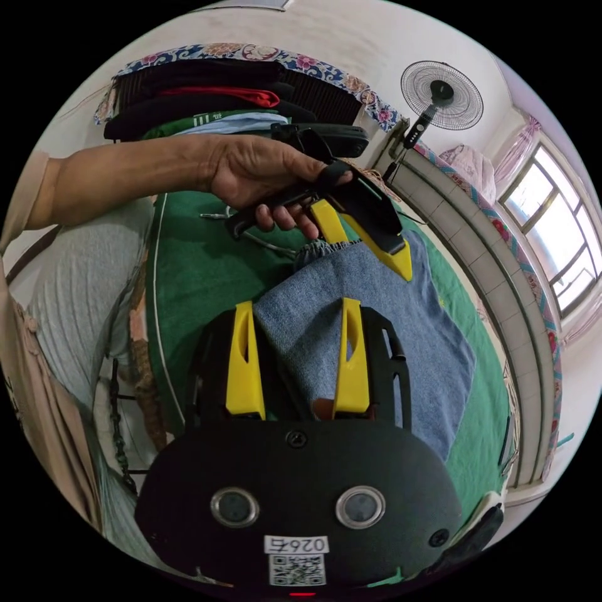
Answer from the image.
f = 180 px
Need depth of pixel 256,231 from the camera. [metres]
0.263
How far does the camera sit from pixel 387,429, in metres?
0.047
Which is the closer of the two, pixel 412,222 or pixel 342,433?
pixel 342,433
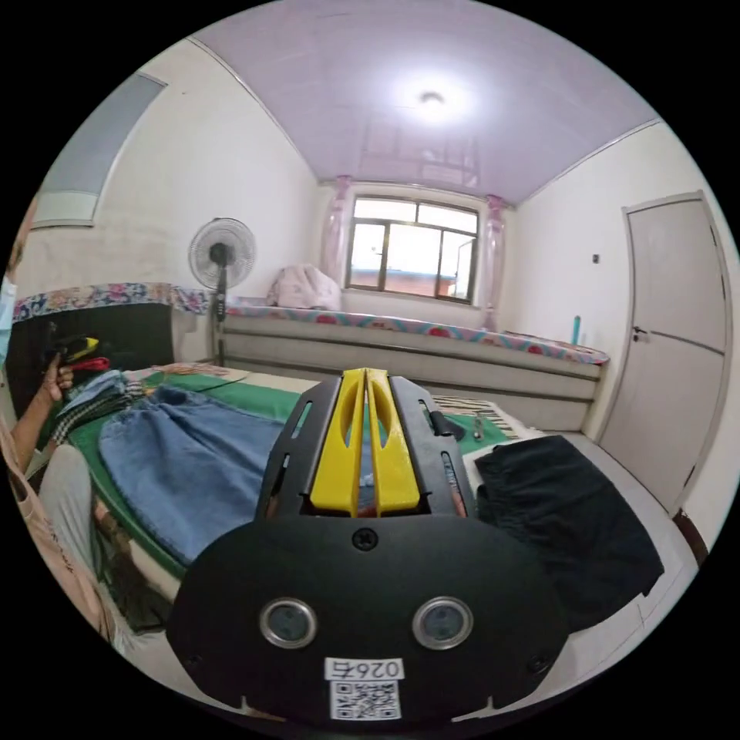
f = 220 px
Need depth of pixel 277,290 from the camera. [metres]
2.518
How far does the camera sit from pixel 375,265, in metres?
3.572
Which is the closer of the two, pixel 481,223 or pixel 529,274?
pixel 529,274
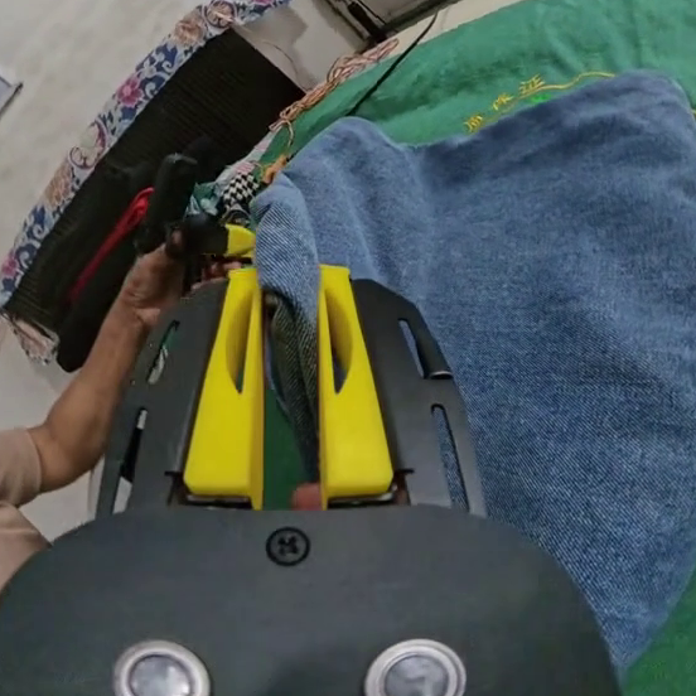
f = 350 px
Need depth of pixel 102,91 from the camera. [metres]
0.898
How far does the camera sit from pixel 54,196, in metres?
0.928
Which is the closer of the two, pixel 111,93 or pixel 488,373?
pixel 488,373
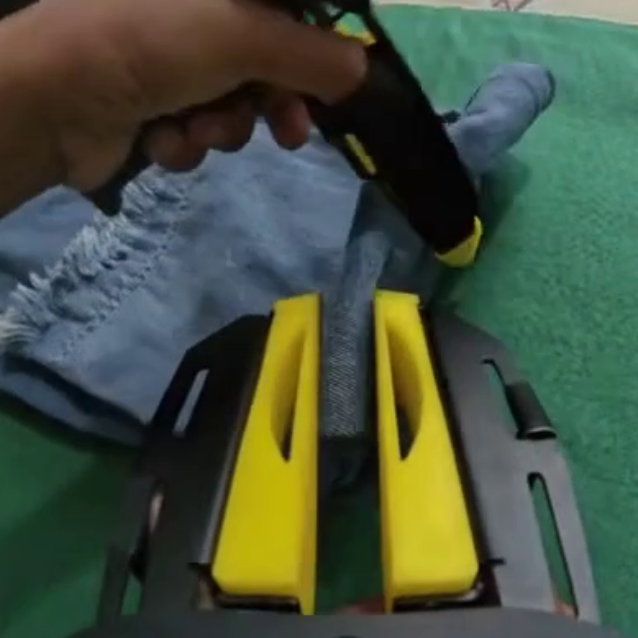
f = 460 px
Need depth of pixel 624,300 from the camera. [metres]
0.220
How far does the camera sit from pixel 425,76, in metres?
0.385
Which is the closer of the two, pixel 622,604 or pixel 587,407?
pixel 622,604
